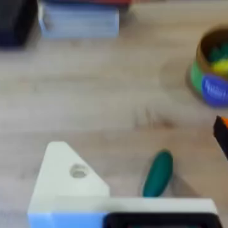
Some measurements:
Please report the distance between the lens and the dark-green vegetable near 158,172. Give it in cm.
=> Depth: 36.6 cm.
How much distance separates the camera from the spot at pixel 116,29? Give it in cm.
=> Close to 55.7 cm.
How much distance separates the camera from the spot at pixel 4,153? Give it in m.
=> Estimated at 0.407 m.
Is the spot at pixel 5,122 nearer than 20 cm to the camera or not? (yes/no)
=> No.
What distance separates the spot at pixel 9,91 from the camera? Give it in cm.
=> The camera is 47.1 cm from the spot at pixel 9,91.
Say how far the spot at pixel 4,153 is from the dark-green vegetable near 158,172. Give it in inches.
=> About 10.6 in.
